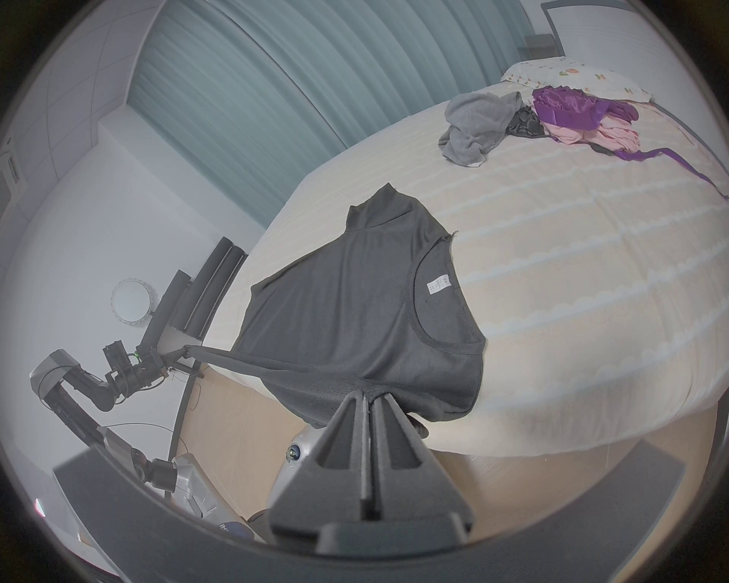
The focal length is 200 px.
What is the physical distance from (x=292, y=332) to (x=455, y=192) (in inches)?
16.77

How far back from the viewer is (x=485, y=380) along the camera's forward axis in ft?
0.555

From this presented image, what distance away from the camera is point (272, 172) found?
1759mm

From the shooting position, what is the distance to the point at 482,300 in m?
0.216

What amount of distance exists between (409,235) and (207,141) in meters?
2.516

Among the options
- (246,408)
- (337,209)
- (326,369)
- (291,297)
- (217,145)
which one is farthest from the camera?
(217,145)

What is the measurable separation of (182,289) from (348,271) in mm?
2303

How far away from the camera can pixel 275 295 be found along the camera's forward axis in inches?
20.45

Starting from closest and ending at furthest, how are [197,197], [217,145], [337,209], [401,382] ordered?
[401,382], [337,209], [217,145], [197,197]

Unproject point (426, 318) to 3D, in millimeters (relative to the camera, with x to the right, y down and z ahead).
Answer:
(79, 34, 241)

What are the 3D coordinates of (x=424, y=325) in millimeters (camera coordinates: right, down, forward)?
(75, 42, 235)

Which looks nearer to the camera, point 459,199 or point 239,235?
point 459,199

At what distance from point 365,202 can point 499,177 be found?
312mm

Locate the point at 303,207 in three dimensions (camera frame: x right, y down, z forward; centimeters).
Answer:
(-29.2, -40.4, 87.6)

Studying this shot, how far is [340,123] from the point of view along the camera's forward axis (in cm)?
125.2

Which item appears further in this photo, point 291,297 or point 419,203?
point 291,297

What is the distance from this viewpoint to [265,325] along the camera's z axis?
0.461 m

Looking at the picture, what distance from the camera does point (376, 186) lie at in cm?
53.8

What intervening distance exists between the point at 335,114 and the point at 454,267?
1.658m

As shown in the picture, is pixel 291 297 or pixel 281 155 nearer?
pixel 291 297

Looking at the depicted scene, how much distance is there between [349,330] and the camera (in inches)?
11.67

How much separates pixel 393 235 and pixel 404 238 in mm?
30

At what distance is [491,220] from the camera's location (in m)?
0.262
